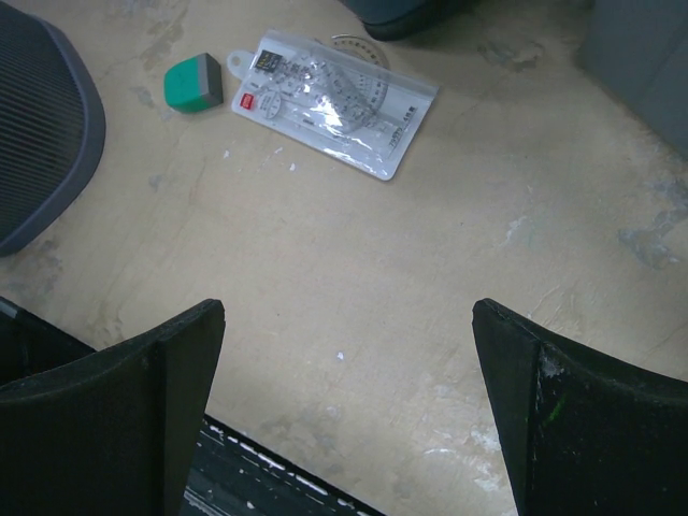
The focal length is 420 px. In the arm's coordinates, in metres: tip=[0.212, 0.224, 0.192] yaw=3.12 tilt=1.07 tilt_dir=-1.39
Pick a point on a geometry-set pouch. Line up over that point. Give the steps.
Geometry-set pouch: pixel (334, 102)
Spot straight below the gripper: (432, 316)
Error right in the image ≈ -0.075 m
Error up in the image ≈ 0.179 m
Image right, in the arm's axes = (cos(yaw), sin(yaw)) = (cos(3.12), sin(3.12)) = (-1.000, 0.022)
Image up, in the arm's axes = (-sin(yaw), cos(yaw)) = (-0.022, -1.000)
Move = error right × image right + error up × image up = -0.075 × (-1.000, 0.022) + 0.179 × (-0.022, -1.000) = (0.071, -0.181) m
New position = tip + move = (0.212, 0.224) + (0.071, -0.181) = (0.283, 0.043) m
Length of the move = √(0.071² + (-0.181)²) = 0.194 m
Lined up before the move (within 0.02 m)? 0.194 ≥ 0.02, so no
